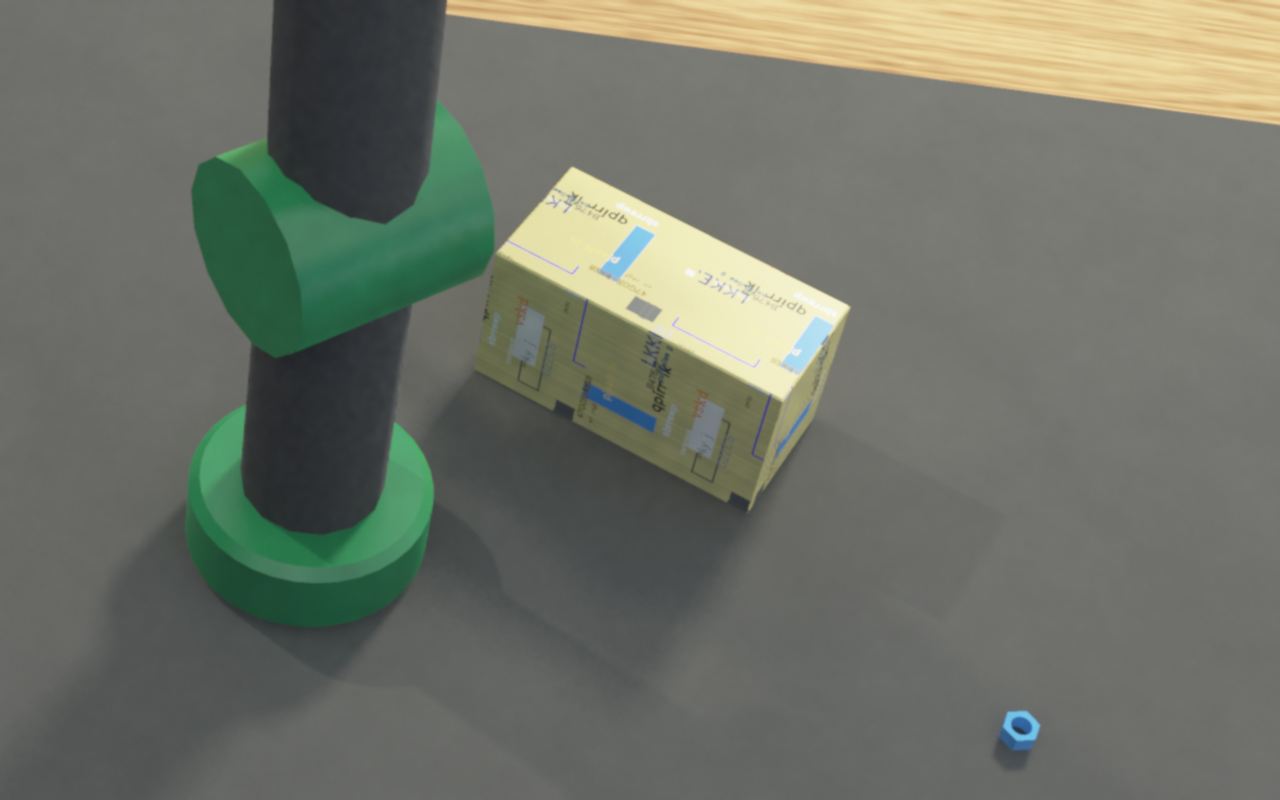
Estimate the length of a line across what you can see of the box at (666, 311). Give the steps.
Real size ≈ 9.1 cm
Endpoints: (602, 436), (706, 235)
Size in the image = sqrt((706 - 602)^2 + (436 - 235)^2) = 226 px
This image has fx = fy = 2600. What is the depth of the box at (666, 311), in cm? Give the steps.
Depth = focal length * real size / size in the image = 2600 * 9.1 / 226 = 104.7 cm
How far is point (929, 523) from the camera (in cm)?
104.8
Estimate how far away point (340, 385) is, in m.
0.886
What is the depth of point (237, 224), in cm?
84.1
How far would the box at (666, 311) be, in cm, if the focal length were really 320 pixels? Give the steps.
Depth = focal length * real size / size in the image = 320 * 9.1 / 226 = 12.9 cm
